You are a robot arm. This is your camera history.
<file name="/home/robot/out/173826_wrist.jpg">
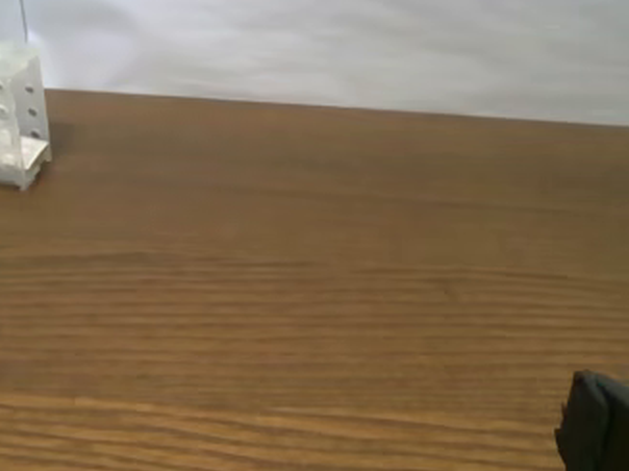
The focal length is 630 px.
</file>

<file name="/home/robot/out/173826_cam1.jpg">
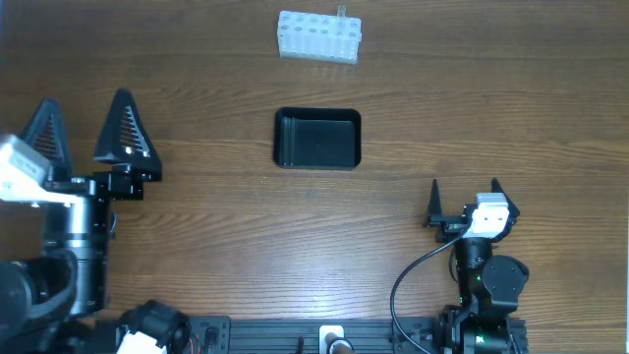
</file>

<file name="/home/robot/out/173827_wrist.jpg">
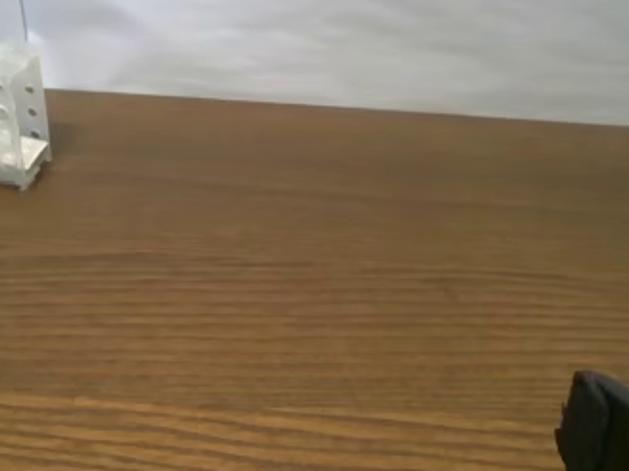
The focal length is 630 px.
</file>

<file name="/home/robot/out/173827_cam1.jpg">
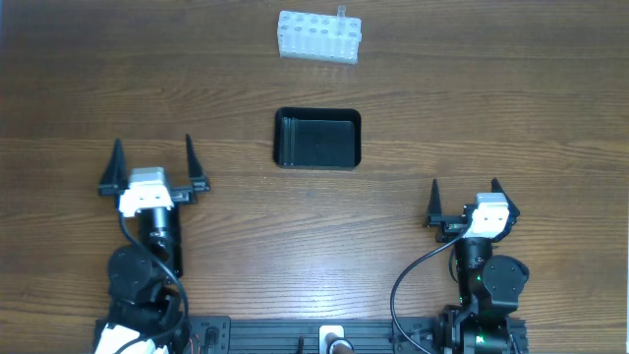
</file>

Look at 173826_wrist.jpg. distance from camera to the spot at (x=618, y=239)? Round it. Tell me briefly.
The scene depth at the spot at (x=618, y=239) is 0.49 m.
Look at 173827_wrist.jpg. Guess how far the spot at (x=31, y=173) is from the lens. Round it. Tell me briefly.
The depth of the spot at (x=31, y=173) is 0.46 m.
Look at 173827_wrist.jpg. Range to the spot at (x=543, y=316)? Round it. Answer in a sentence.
Along the camera's viewing axis, the spot at (x=543, y=316) is 0.40 m out.
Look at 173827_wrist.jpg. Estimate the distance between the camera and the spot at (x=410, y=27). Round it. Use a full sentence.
The distance from the camera to the spot at (x=410, y=27) comes out to 0.60 m.
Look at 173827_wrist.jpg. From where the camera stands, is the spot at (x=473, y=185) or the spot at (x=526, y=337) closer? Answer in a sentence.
Depth-wise, of the spot at (x=473, y=185) and the spot at (x=526, y=337), the nearer is the spot at (x=526, y=337).
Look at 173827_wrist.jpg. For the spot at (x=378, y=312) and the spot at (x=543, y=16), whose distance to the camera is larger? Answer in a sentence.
Between the spot at (x=378, y=312) and the spot at (x=543, y=16), the one lying at greater depth is the spot at (x=543, y=16).
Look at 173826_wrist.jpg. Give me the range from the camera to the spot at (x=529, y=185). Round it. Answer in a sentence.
The camera sees the spot at (x=529, y=185) at a depth of 0.55 m.
